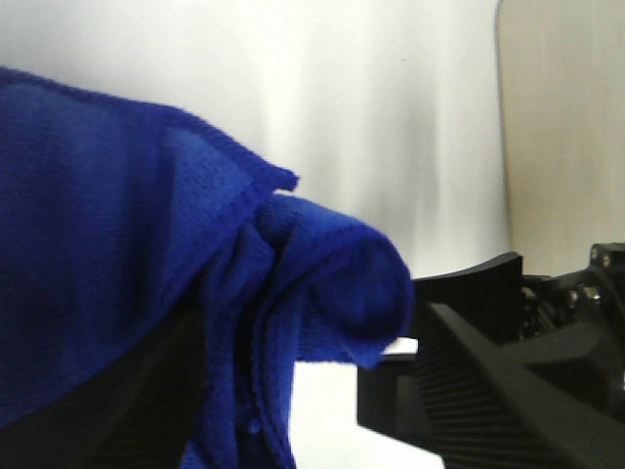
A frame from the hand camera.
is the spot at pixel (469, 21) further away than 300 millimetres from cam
yes
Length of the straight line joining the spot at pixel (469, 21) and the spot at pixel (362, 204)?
177 millimetres
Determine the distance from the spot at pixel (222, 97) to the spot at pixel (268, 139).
31 millimetres
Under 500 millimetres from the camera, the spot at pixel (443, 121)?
yes
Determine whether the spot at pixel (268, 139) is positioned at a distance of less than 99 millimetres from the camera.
no
